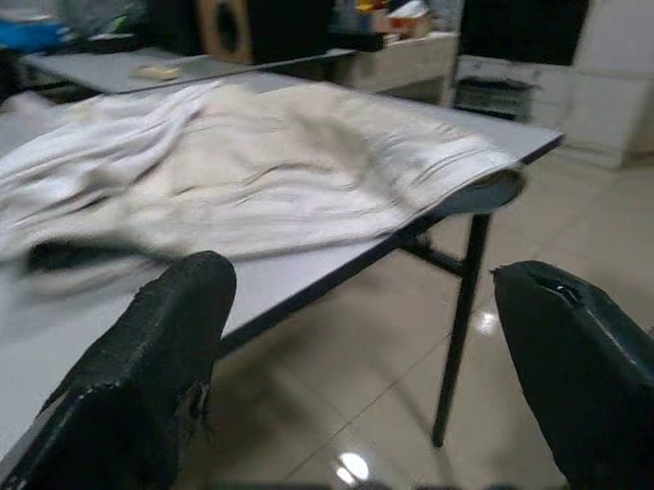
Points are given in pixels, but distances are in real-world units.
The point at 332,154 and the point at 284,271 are 18 cm apart.
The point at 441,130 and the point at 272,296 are 25 cm apart.
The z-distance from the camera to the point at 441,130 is 40 cm.
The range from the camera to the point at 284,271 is 28 cm.
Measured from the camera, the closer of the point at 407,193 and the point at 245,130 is the point at 407,193.
